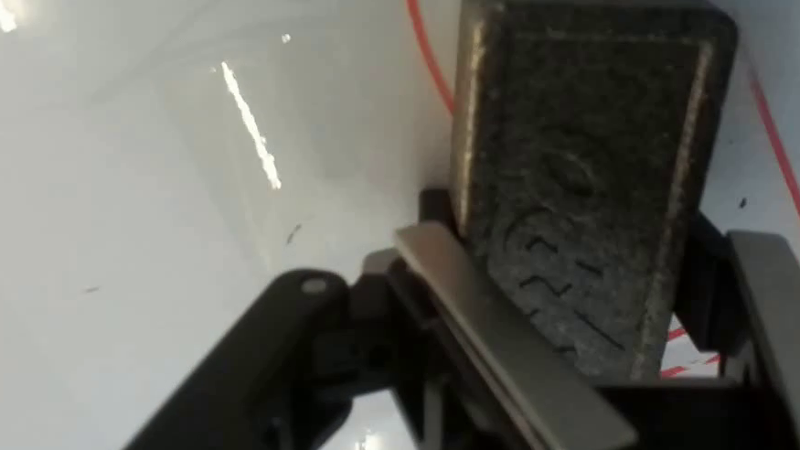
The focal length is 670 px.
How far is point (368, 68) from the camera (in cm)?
15.1
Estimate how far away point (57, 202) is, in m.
0.156
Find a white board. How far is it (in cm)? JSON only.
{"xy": [116, 187], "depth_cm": 15.6}
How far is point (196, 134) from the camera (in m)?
0.153
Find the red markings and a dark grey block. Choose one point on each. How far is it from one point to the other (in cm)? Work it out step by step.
Red markings: at (788, 172), depth ≈ 17.3 cm
Dark grey block: at (592, 104), depth ≈ 13.2 cm
Gap in the image plane ≈ 6.2 cm
Depth gap = 17.3 - 13.2 = 4.1 cm
Distance = √(gap in the image plane² + depth gap²) = √(6.2² + 4.1²) = 7.4 cm
